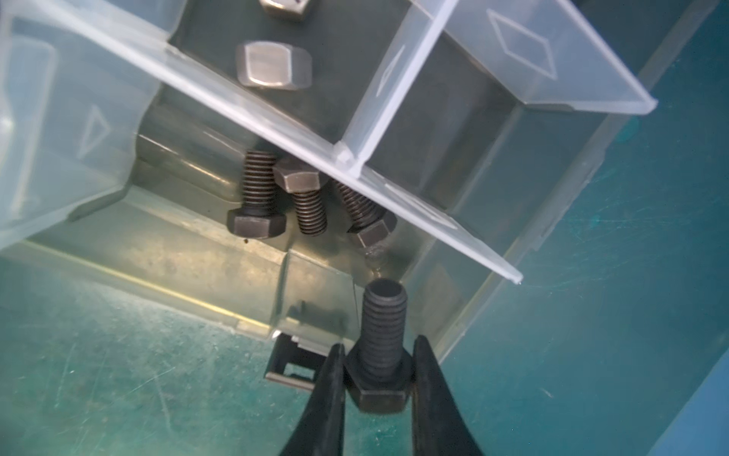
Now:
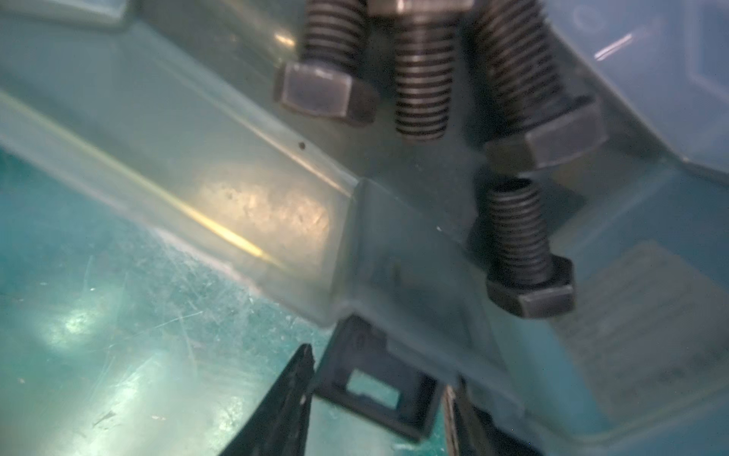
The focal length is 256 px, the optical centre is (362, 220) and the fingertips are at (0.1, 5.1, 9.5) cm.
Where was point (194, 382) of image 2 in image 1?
[168, 433]
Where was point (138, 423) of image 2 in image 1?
out of view
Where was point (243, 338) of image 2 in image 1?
[210, 381]
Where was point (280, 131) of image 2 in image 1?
[231, 236]
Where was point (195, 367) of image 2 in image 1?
[168, 419]
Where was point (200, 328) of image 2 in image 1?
[173, 381]
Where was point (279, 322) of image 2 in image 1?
[240, 360]
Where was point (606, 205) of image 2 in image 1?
[421, 249]
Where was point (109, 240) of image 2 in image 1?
[94, 327]
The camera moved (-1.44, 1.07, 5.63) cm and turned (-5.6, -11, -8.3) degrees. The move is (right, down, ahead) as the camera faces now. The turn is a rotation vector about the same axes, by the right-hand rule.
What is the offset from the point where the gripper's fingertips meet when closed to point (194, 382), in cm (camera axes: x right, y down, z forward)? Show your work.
In image 1: (168, 433)
Lens distortion: small
With the camera's turn undone = (168, 433) rotated by (5.6, 11, 8.3) degrees = (224, 352)
Shift in x = 224 - 194 = 30 px
Pixels from centre = 224 - 362 = -138 px
Depth = (focal length * move right - pixels from centre * move ahead) / shift = (256 * (-1.44) - (-138) * 5.63) / 30 = (-368.64 - (-776.94)) / 30 = 408.3 / 30 = 13.6 cm
Right of the camera: about -9.0 cm
Down from the camera: about 8.1 cm
Offset = (right, down, depth) - fingertips = (-9.0, 8.1, 13.6) - (0.1, 5.1, 9.5) = (-9.1, 3.0, 4.1) cm
Would the fingertips close on that exact spot? no
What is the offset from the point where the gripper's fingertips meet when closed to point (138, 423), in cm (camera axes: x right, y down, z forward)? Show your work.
In image 1: out of view, so can't triangulate
Depth by eye: about 15.4 cm
Right of the camera: about -13.5 cm
Down from the camera: about 11.5 cm
Offset = (right, down, depth) - fingertips = (-13.5, 11.5, 15.4) - (0.1, 5.1, 9.5) = (-13.6, 6.4, 5.9) cm
Would the fingertips close on that exact spot? no
